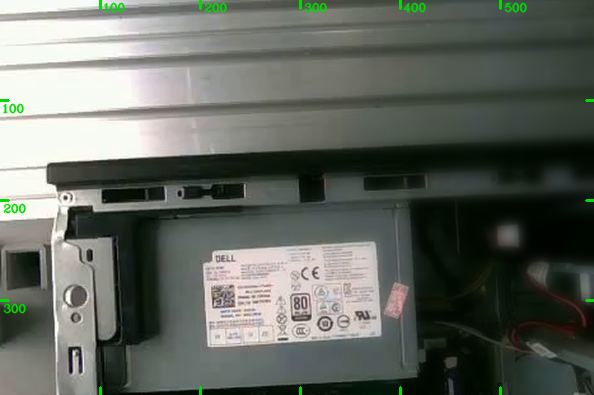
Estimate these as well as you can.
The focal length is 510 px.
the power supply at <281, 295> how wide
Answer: 103 mm
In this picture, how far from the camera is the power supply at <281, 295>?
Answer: 222 mm
